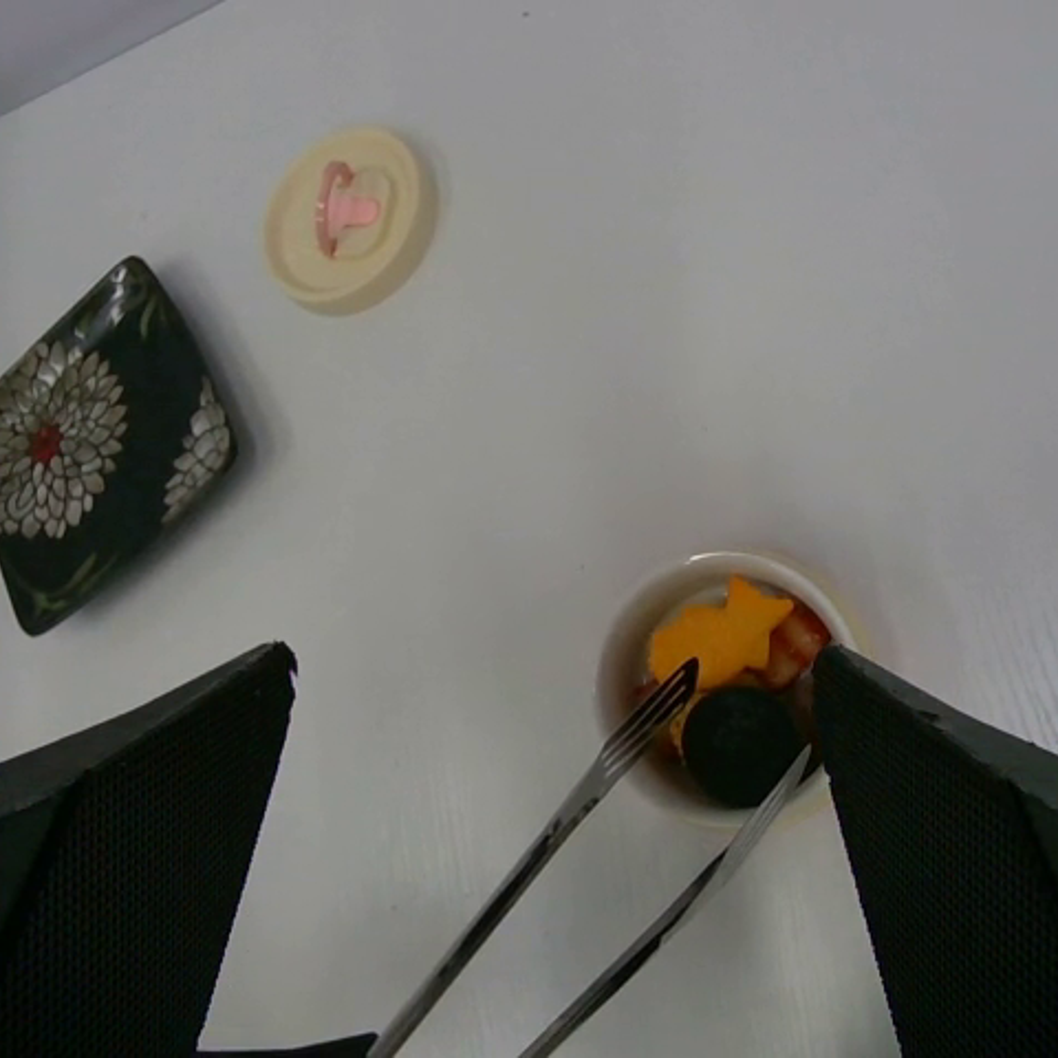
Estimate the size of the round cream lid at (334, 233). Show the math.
Actual size: about 11.4 cm
Endpoints: (276, 277), (422, 167)
Apparent size = sqrt((422 - 276)^2 + (277 - 167)^2) = 183 px
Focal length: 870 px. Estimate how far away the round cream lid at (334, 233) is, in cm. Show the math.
Distance = focal length * actual size / apparent size = 870 * 11.4 / 183 = 54.2 cm
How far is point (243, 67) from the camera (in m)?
0.598
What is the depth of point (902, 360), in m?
0.395
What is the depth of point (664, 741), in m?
0.366
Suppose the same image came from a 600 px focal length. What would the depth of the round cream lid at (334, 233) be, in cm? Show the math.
Distance = focal length * actual size / apparent size = 600 * 11.4 / 183 = 37.4 cm
